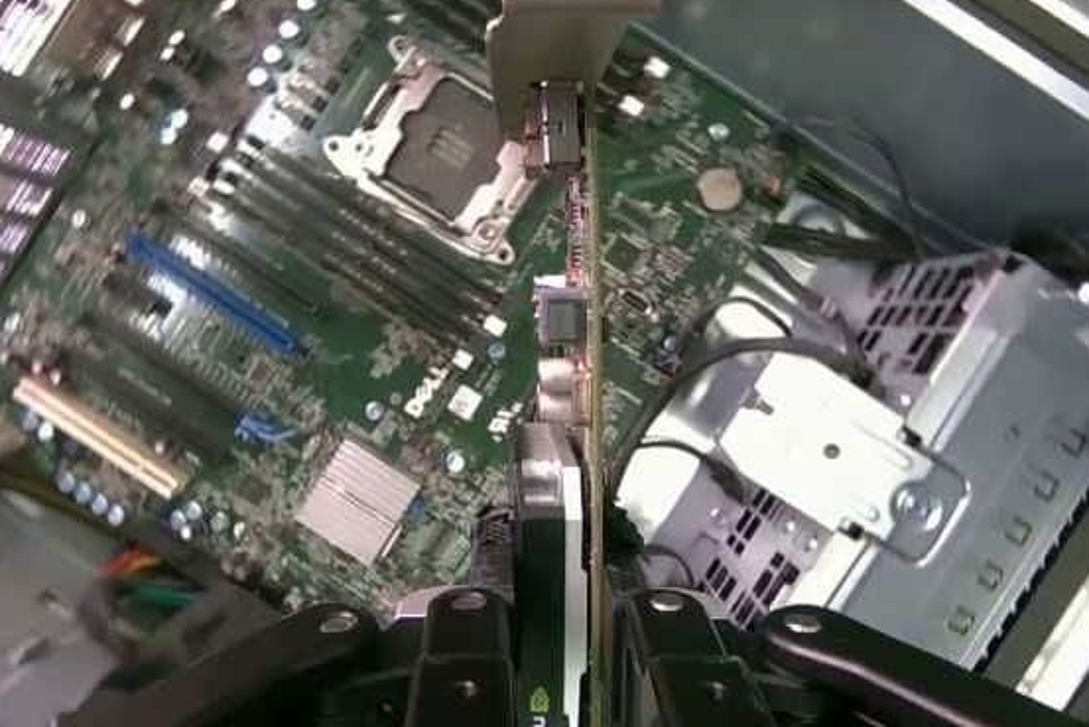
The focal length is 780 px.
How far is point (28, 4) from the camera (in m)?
0.38
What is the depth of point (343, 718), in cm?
9.4
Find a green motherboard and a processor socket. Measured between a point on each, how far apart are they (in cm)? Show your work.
Green motherboard: at (318, 174), depth ≈ 35.8 cm
Processor socket: at (428, 152), depth ≈ 35.7 cm
Gap across the image ≈ 5.2 cm
Depth gap = 35.8 - 35.7 = 0.1 cm
Straight-line distance = √(gap across the image² + depth gap²) = √(5.2² + 0.1²) = 5.2 cm
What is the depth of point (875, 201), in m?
0.37
